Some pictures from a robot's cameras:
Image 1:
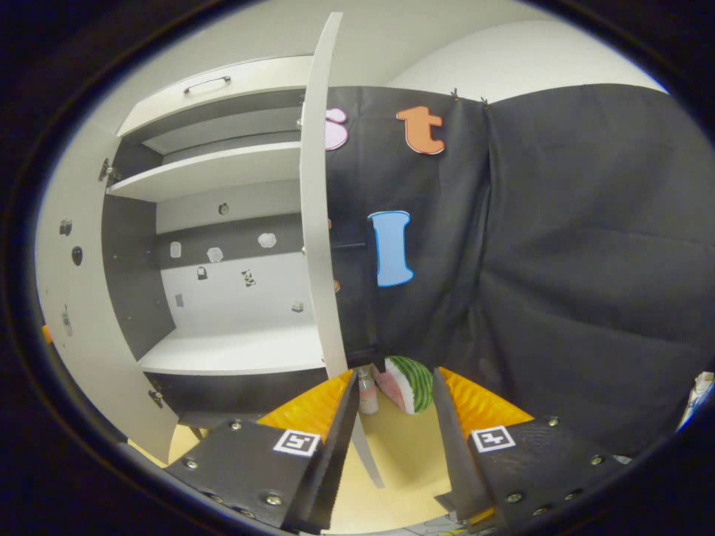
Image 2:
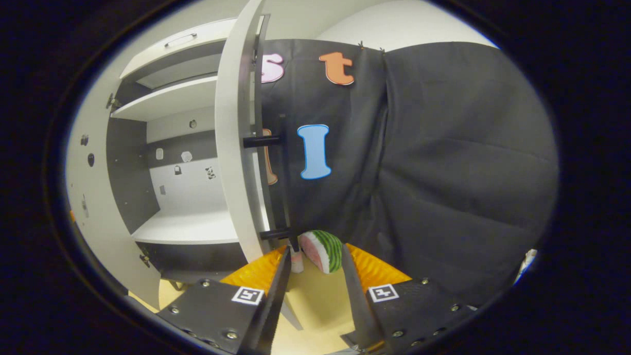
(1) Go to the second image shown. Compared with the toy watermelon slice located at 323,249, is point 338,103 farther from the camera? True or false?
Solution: true
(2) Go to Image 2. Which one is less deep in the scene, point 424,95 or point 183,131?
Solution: point 183,131
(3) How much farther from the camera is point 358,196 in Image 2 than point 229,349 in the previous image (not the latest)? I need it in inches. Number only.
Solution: 11.3
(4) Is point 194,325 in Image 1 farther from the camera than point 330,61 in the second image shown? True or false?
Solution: false
